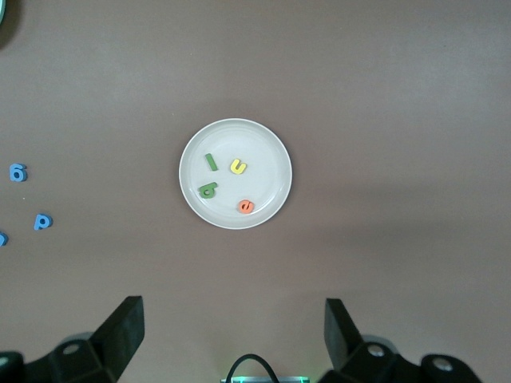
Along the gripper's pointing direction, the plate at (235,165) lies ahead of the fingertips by 406 mm.
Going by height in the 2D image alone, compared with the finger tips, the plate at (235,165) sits higher.
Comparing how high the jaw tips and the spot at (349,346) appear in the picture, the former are higher.
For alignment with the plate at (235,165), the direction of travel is left.
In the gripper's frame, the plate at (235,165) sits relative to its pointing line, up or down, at 62 mm up.
